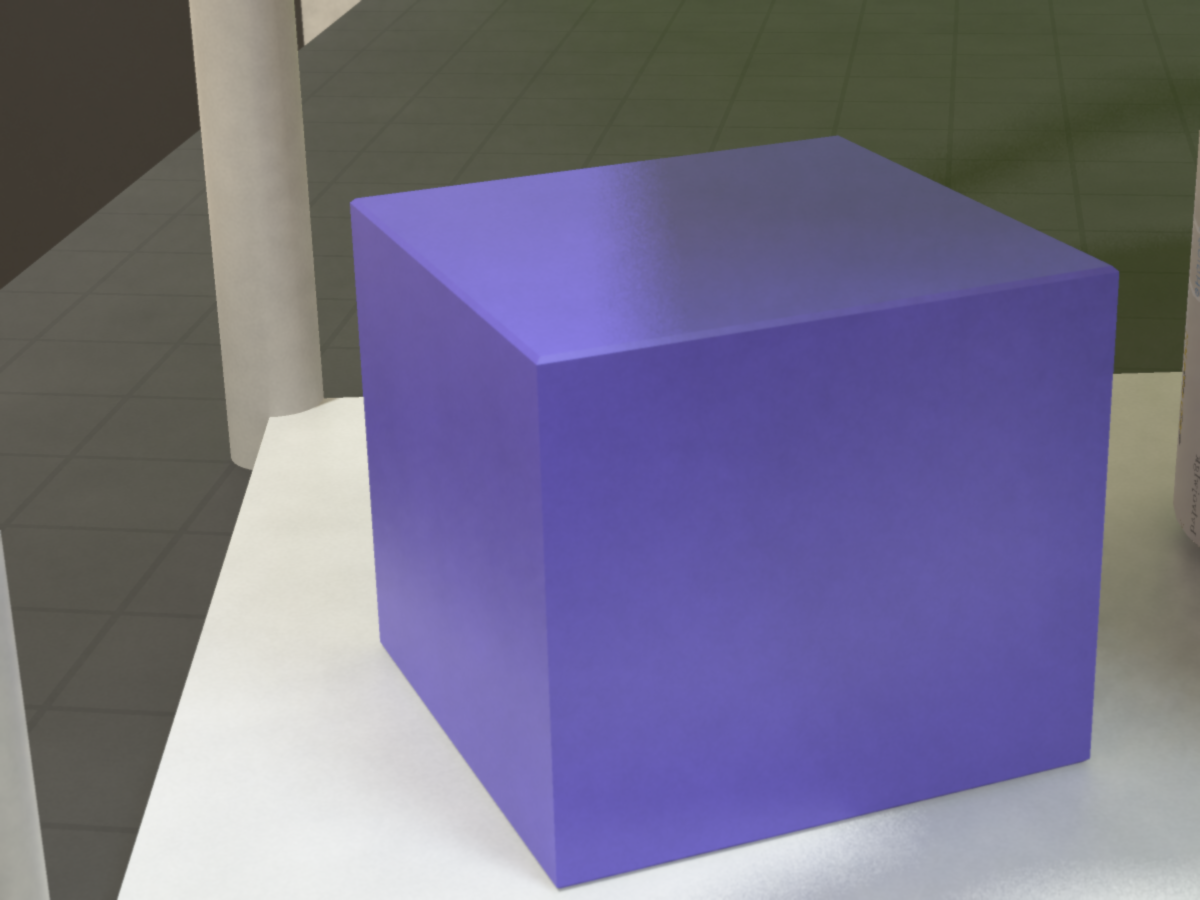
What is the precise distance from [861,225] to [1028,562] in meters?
0.057

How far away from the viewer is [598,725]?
1.067 ft

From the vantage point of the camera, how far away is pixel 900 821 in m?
0.348

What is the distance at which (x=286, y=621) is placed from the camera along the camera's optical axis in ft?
1.367

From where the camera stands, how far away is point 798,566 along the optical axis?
0.329m

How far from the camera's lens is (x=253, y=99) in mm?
486

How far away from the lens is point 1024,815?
34.9 cm

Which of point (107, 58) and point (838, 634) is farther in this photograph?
point (107, 58)

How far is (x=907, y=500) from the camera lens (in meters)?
0.332

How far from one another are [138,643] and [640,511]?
6.16 inches

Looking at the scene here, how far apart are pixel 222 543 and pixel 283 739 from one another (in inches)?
4.39

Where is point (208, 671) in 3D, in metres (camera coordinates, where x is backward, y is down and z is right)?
(-0.399, 0.038, -0.067)

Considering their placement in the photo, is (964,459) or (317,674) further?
(317,674)

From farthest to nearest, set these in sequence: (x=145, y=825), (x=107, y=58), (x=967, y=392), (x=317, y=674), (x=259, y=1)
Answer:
(x=107, y=58) → (x=259, y=1) → (x=317, y=674) → (x=145, y=825) → (x=967, y=392)

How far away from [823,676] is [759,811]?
2.2cm

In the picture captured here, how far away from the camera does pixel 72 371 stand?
0.582 m

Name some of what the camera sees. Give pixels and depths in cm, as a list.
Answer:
- box [733, 491]: 32.1 cm

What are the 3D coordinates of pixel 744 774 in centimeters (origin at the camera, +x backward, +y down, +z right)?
(-33.8, 4.7, 2.1)
